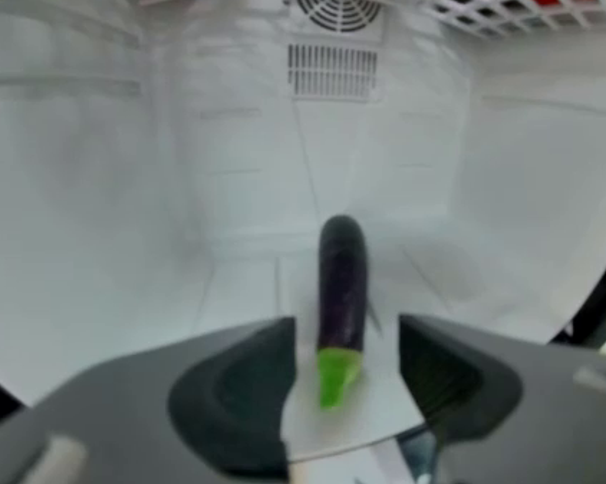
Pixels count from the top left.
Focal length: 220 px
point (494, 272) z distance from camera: 0.16 metres.
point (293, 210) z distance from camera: 0.23 metres.
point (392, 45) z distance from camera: 0.15 metres.
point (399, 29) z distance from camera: 0.14 metres.
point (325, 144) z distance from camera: 0.20 metres.
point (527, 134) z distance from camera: 0.12 metres.
